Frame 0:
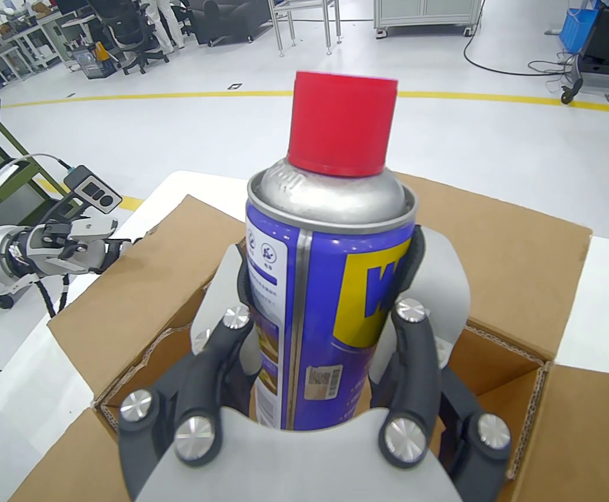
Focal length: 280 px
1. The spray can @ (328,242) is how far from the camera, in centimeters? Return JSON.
{"estimate_cm": 8.3}
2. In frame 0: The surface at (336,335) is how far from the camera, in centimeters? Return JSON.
{"estimate_cm": 9.9}
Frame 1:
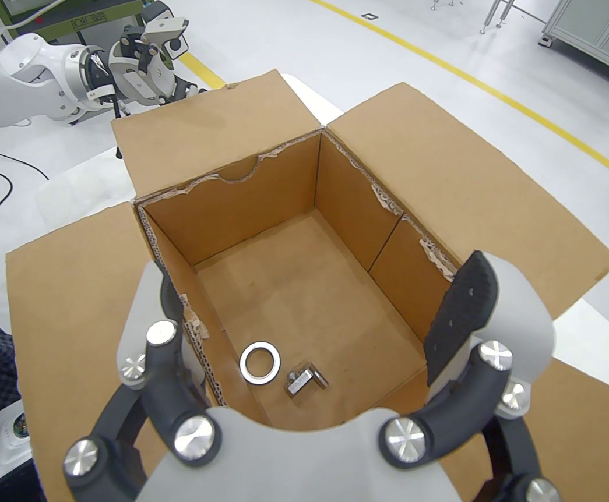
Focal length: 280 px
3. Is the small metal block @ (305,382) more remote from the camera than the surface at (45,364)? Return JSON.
{"estimate": true}
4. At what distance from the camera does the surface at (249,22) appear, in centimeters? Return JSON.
{"estimate_cm": 204.6}
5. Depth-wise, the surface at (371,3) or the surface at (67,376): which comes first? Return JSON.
{"estimate": "surface at (67,376)"}
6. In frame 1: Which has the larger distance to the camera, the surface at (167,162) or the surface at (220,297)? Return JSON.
{"estimate": "surface at (220,297)"}
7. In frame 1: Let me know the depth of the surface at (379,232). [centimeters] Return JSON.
{"estimate_cm": 33.0}
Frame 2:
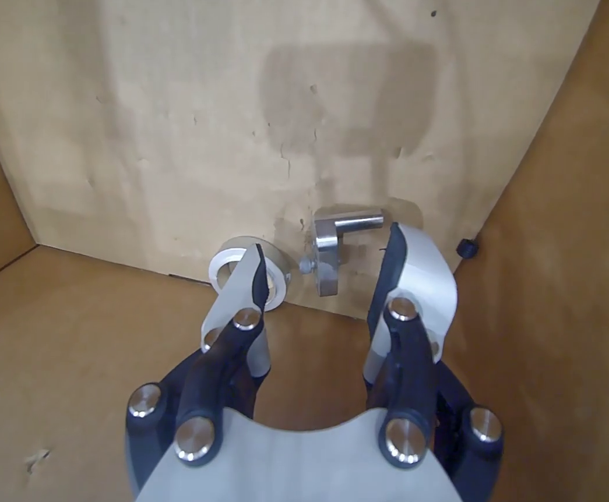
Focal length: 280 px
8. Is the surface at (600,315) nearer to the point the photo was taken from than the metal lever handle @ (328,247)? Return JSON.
{"estimate": true}
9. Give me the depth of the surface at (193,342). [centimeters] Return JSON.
{"estimate_cm": 16.0}
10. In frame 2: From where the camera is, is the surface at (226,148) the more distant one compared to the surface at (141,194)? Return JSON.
{"estimate": false}
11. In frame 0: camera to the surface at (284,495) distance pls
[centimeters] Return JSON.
{"estimate_cm": 5.0}
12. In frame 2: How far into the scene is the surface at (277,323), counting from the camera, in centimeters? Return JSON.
{"estimate_cm": 17.7}
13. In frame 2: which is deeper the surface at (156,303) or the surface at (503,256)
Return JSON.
{"estimate": "surface at (156,303)"}
